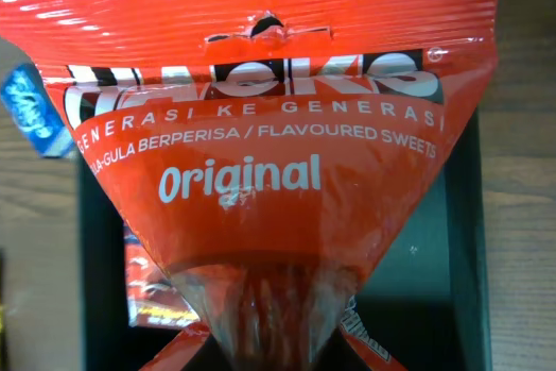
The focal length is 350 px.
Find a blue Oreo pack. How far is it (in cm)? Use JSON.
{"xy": [23, 96], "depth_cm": 27.7}
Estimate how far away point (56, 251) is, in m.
0.29
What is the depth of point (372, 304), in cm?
20.6
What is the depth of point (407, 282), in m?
0.20
